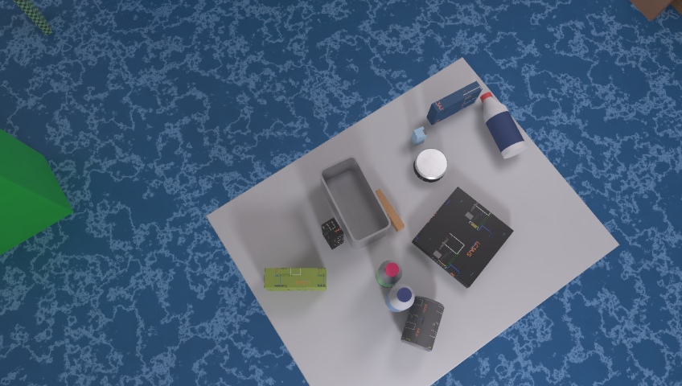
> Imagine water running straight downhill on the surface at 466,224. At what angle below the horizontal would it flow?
0 deg
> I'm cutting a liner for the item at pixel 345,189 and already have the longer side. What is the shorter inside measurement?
9.0 centimeters
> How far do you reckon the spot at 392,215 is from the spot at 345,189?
14.0 centimeters
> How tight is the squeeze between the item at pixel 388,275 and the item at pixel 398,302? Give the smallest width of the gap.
0.6 centimeters
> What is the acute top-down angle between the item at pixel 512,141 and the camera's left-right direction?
68 deg
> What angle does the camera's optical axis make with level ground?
73 deg
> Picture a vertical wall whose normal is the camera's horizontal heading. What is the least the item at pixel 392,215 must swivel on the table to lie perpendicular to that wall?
33 deg
